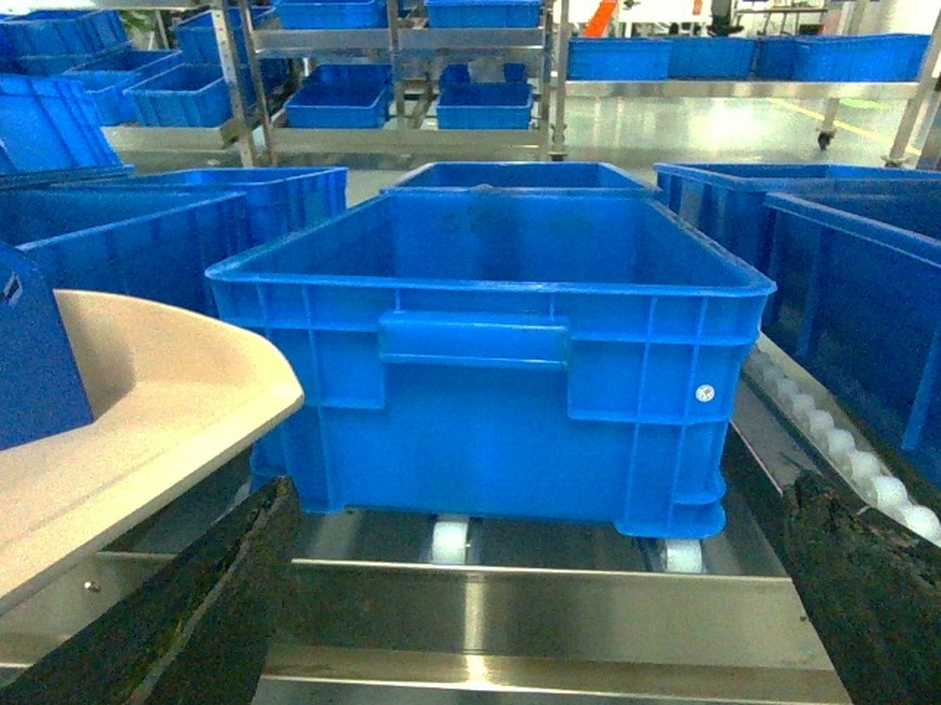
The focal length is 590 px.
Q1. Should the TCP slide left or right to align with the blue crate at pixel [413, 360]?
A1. That's left.

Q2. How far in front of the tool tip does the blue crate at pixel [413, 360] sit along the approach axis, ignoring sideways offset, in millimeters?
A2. The blue crate at pixel [413, 360]: 193 millimeters.

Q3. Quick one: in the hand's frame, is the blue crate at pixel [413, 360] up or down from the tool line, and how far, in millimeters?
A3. It's 84 millimeters down.

